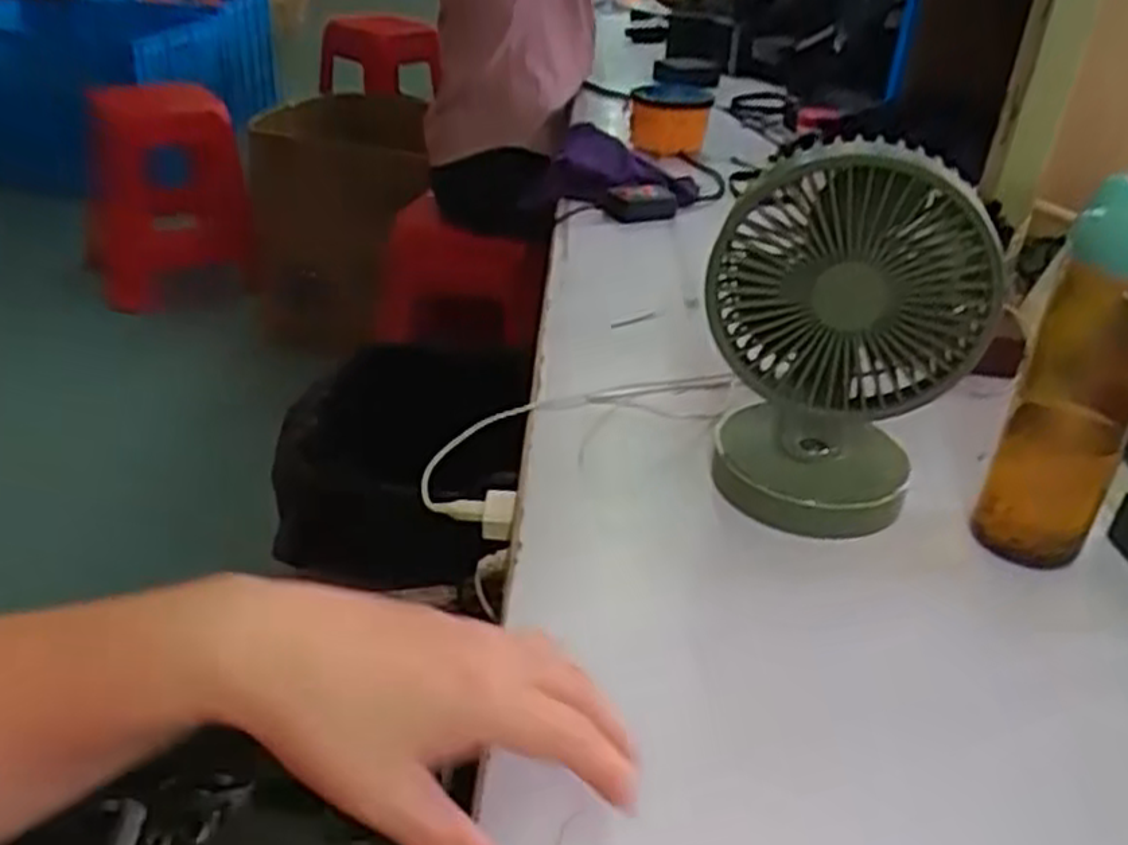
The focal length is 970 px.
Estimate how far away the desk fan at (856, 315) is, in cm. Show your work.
Endpoints: (856, 138), (856, 536)
True size ≈ 25.3 cm
Apparent size = 536 - 138 = 398 px
Depth = focal length · true size / apparent size = 970 · 25.3 / 398 = 61.7 cm
